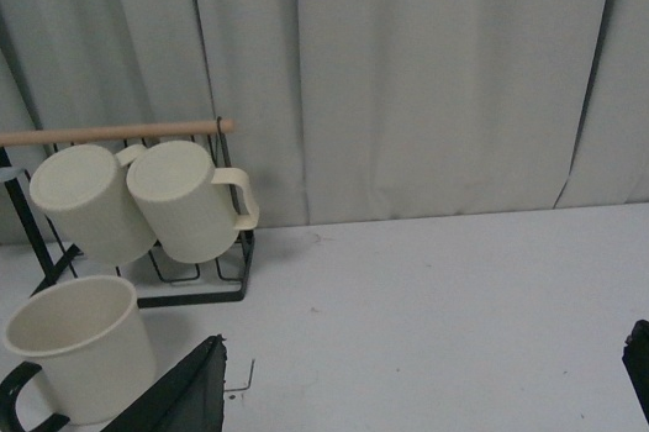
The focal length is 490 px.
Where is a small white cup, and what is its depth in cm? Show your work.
Position in the image: (174, 182)
Edge pixels: (164, 144), (227, 248)
Size in the image = √((227 − 164)² + (248 − 144)²) = 122 px
Physical size ≈ 11.7 cm
Depth = focal length × physical size / size in the image = 490 × 11.7 / 122 = 47.0 cm
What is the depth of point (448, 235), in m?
0.64
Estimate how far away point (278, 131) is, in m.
0.57
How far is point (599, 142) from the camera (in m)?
0.61
